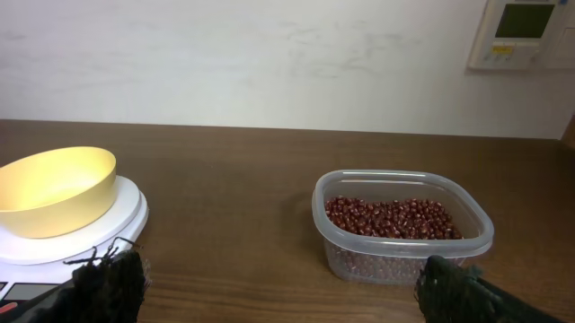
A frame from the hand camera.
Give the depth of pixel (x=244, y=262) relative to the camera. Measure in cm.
31.2 centimeters
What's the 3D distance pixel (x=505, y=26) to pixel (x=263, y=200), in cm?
52.1 centimeters
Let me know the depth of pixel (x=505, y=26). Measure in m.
0.509 meters
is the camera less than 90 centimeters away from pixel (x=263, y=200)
Yes
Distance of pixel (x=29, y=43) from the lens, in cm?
56.1 centimeters
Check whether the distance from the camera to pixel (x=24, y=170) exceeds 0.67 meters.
No
